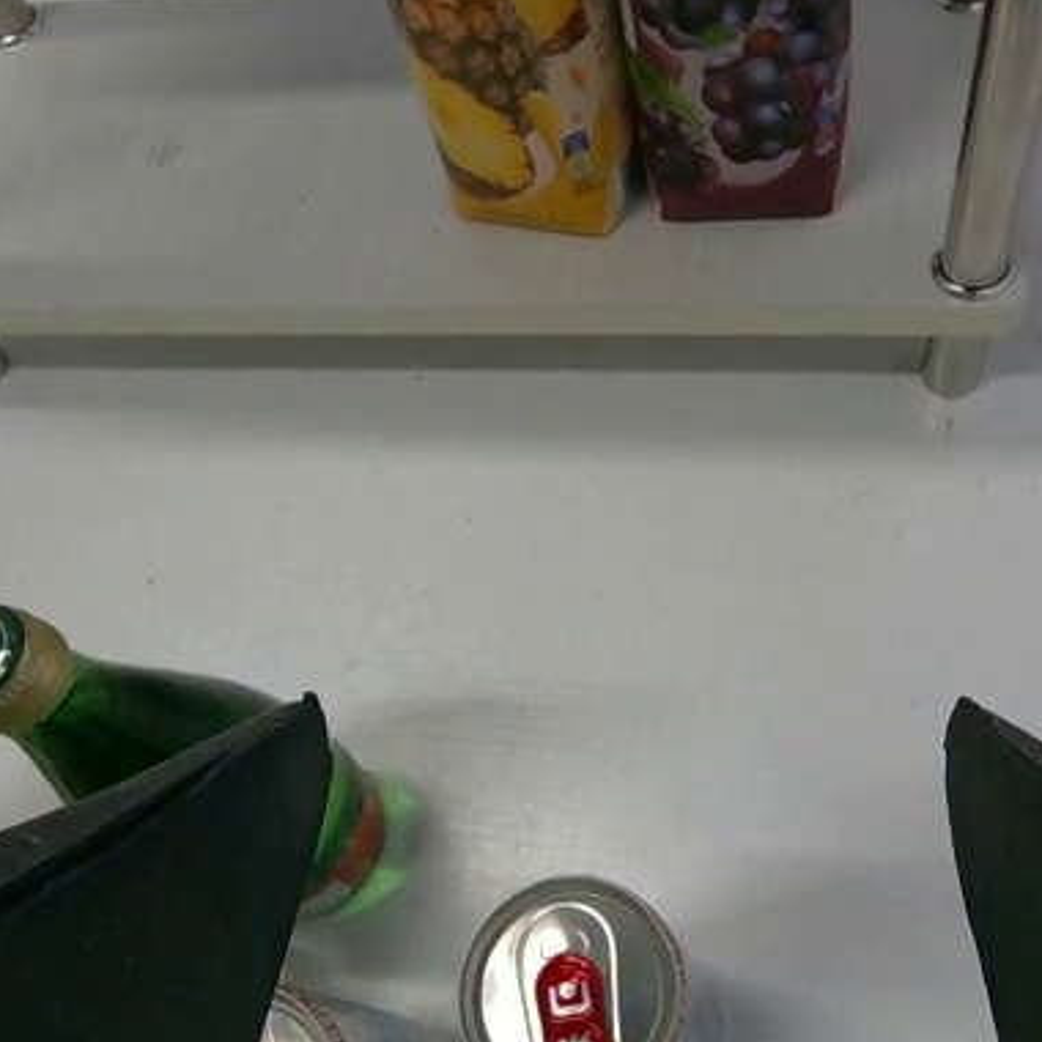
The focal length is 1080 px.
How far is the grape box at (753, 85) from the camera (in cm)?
37.9
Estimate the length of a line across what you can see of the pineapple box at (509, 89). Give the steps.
Real size ≈ 7.2 cm
Edges: (422, 100), (624, 75)
Size in the image = √((624 − 422)² + (100 − 75)²) = 204 px
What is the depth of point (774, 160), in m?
0.392
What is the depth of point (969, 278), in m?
0.394
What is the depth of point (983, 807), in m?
0.130
